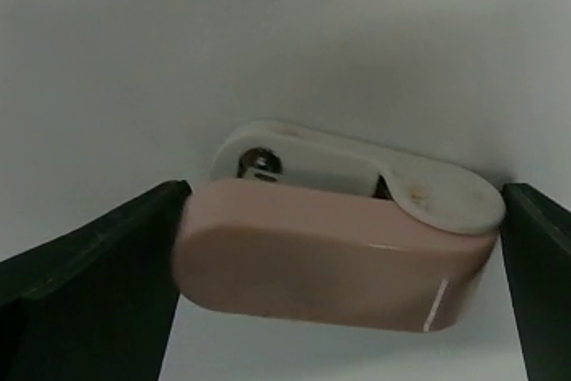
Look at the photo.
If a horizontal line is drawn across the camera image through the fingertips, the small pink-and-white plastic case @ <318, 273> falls below it.
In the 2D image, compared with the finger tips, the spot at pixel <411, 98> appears higher.
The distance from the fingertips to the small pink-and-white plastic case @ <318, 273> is 3.0 cm.
